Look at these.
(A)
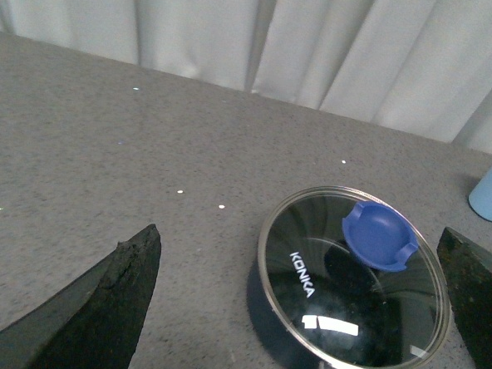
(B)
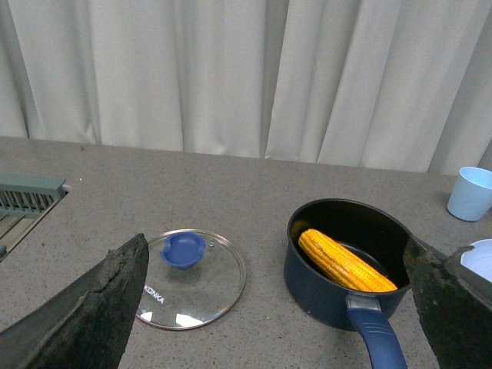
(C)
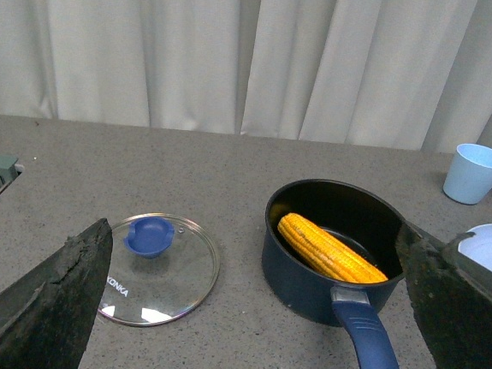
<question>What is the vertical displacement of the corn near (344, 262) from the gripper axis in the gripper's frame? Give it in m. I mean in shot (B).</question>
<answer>Around 0.204 m down, I think.</answer>
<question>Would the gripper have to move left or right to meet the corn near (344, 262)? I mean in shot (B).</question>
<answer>Hmm, right.</answer>
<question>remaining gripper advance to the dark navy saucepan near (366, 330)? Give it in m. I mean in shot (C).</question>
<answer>That'd be 0.097 m.</answer>
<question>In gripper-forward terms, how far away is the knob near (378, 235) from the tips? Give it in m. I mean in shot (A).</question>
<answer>About 0.123 m along the axis.</answer>
